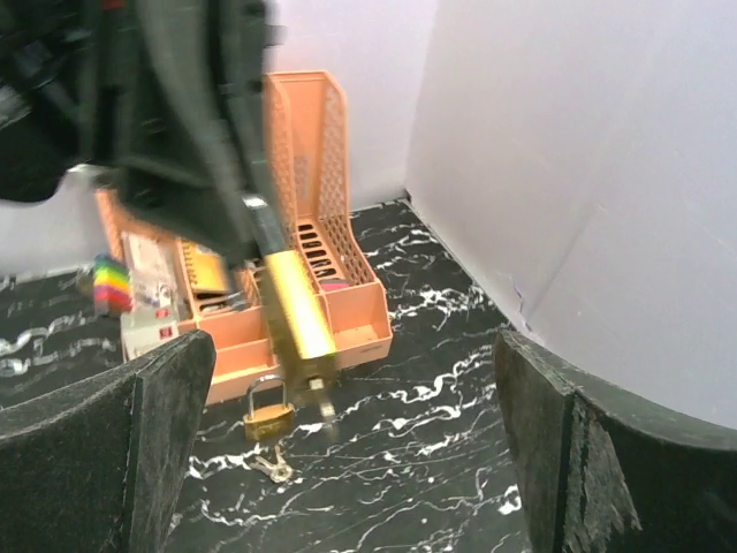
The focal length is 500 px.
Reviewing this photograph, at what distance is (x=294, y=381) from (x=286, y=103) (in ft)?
1.985

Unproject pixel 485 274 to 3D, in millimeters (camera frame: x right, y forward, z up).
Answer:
(198, 844, 3)

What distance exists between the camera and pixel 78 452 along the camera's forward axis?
82 mm

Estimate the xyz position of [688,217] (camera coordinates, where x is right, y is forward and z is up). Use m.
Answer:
(0.346, 0.531, 0.064)

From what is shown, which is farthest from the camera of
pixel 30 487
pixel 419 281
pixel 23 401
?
pixel 419 281

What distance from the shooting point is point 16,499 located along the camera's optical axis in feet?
0.224

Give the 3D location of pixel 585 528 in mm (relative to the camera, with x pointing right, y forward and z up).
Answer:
(38, 86, -44)

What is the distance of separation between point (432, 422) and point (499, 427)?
0.290 ft

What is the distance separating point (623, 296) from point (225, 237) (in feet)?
1.893

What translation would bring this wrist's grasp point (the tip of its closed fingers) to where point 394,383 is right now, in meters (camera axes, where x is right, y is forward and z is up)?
(0.041, 0.527, -0.125)

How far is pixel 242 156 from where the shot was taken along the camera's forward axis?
0.647 feet

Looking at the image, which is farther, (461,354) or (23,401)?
(461,354)

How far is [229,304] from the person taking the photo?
0.726 meters

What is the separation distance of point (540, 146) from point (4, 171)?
615 mm

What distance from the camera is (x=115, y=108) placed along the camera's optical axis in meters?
0.217

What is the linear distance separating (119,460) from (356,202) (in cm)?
90.0

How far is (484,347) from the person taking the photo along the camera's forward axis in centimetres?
74.2

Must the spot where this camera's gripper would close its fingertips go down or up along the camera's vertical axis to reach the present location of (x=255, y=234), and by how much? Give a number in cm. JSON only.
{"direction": "up", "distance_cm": 3.4}

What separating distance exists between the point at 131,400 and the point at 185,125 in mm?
121

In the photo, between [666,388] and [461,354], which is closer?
[666,388]

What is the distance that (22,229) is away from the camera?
735 millimetres

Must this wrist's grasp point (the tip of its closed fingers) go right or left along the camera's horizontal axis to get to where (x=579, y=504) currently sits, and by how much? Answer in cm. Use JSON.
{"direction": "right", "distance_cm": 4.3}

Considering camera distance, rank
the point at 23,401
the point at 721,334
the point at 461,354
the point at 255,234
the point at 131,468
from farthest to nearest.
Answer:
the point at 461,354 > the point at 23,401 > the point at 721,334 > the point at 255,234 > the point at 131,468

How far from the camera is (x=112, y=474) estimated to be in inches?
3.65

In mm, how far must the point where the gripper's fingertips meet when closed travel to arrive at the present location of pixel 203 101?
112

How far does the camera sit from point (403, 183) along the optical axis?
40.10 inches

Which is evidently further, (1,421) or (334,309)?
(334,309)
